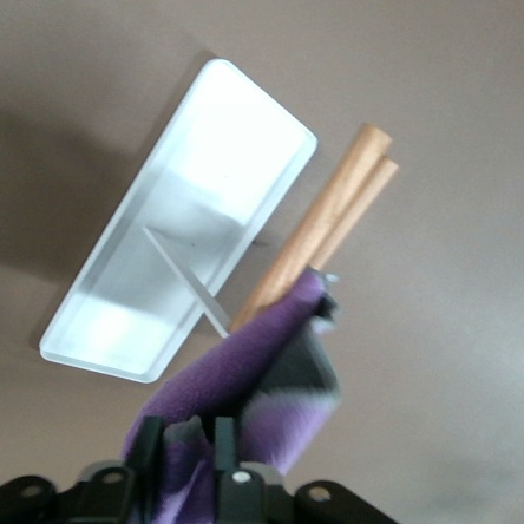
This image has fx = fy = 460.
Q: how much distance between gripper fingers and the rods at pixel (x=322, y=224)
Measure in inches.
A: approximately 4.9in
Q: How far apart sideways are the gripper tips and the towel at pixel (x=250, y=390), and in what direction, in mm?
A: 24mm right
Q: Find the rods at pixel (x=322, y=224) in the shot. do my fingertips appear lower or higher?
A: lower
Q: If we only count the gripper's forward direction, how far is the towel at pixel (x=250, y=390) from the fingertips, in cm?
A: approximately 2.6cm
